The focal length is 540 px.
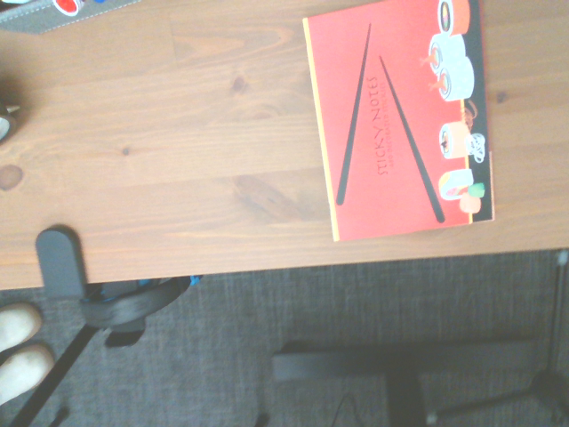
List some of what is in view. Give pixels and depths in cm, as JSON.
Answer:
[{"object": "holder", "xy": [53, 15], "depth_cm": 41.2}]

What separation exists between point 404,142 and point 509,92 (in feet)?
0.293

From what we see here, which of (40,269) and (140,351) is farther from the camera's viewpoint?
(140,351)

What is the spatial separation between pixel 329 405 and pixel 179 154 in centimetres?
102.8

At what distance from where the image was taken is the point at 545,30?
416mm

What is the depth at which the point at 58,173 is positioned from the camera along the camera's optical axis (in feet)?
1.569

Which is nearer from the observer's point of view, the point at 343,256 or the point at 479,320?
the point at 343,256

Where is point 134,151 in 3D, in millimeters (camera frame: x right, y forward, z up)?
(-131, 468, 49)

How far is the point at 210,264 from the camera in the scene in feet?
1.592

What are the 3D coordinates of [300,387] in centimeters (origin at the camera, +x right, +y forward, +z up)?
(3.5, 132.4, -43.7)

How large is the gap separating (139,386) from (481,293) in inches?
34.00

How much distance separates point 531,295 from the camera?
1233mm

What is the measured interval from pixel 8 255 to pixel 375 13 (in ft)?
1.264

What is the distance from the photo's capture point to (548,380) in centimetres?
119.8

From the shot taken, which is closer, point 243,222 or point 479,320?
point 243,222

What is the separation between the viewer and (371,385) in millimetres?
1305

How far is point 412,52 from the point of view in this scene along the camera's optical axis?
1.374ft

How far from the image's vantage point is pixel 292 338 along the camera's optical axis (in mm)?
1297
